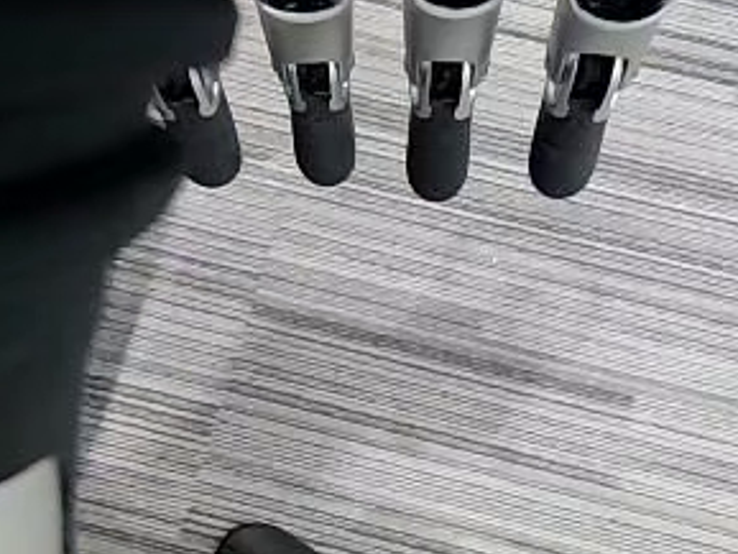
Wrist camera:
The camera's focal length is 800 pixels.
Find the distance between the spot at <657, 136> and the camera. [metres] Roughly 0.731m from the viewpoint.
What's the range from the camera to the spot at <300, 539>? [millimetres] Its depth is about 598mm.
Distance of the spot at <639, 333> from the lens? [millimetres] Its depth is about 663mm.
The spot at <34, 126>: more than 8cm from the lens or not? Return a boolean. false
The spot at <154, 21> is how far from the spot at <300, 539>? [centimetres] Close to 57.7cm.
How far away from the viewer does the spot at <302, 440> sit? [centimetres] The depth is 62.7cm.
